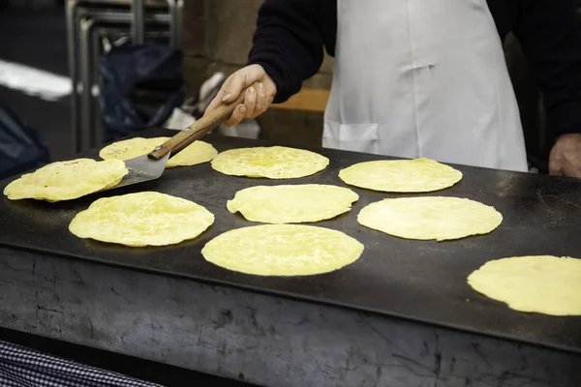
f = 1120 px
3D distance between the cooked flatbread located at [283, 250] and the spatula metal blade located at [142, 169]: 0.4 meters
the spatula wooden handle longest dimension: 0.2 meters
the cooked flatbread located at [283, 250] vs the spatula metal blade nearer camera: The cooked flatbread
